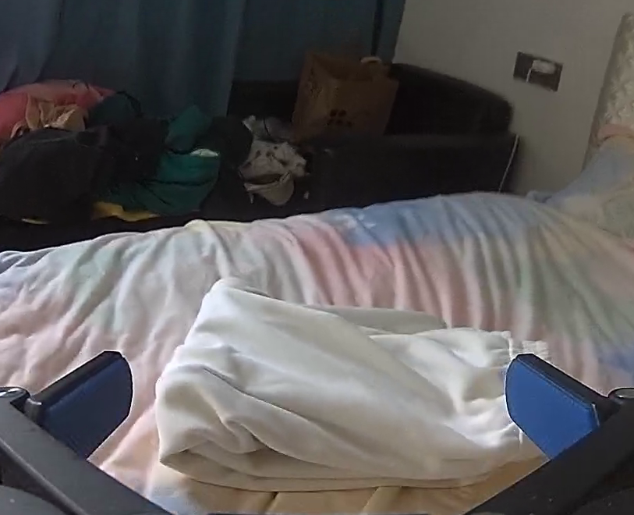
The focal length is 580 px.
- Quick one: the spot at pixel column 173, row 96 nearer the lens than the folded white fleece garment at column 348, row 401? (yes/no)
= no
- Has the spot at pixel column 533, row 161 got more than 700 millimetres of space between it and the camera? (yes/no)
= yes
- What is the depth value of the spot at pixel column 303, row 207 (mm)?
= 1456
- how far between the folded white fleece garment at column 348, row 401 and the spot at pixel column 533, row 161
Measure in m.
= 1.457
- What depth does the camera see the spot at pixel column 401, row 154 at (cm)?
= 143.0
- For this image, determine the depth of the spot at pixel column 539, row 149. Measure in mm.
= 1704
